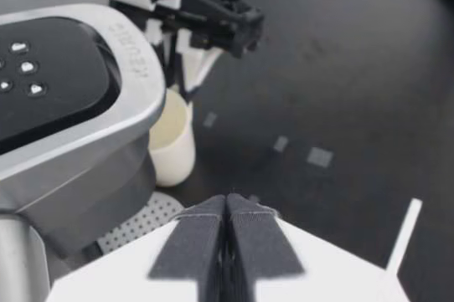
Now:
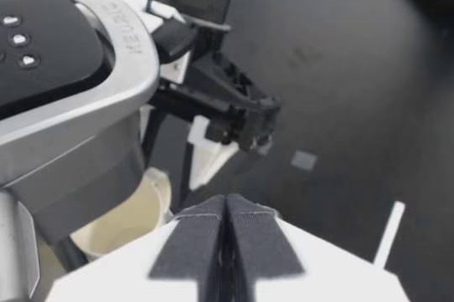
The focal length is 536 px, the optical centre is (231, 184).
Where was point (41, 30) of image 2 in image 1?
[49, 56]
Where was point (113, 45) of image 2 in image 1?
[119, 68]
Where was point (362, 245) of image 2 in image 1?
[377, 243]
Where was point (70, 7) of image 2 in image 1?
[76, 30]
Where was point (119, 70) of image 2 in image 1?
[125, 96]
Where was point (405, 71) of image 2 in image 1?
[423, 63]
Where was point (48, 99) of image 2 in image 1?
[56, 127]
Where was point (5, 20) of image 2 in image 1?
[13, 47]
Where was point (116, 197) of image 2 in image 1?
[128, 210]
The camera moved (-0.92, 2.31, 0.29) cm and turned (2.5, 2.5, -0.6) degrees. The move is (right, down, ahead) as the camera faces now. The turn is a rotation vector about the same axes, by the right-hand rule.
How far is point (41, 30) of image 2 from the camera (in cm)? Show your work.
In image 1: (49, 56)
Lens distortion: small
Without the rotation = (49, 56) rotated by (-2.5, -2.5, 0.6) degrees = (26, 77)
Shift in y = 77 − 30 = 47 px
Pixels from centre = 77 − 184 = -107 px
Depth = (focal length × move down − pixels from centre × move ahead) / shift = (536 × 2.31 − (-107) × 0.29) / 47 = (1238.16 − (-31.03)) / 47 = 1269.19 / 47 = 27.0 cm
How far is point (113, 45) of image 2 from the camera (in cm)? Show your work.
In image 1: (119, 68)
Lens distortion: small
Without the rotation = (119, 68) rotated by (-2.5, -2.5, 0.6) degrees = (97, 90)
Shift in y = 90 − 45 = 45 px
Pixels from centre = 90 − 184 = -94 px
Depth = (focal length × move down − pixels from centre × move ahead) / shift = (536 × 2.31 − (-94) × 0.29) / 45 = (1238.16 − (-27.26)) / 45 = 1265.42 / 45 = 28.1 cm
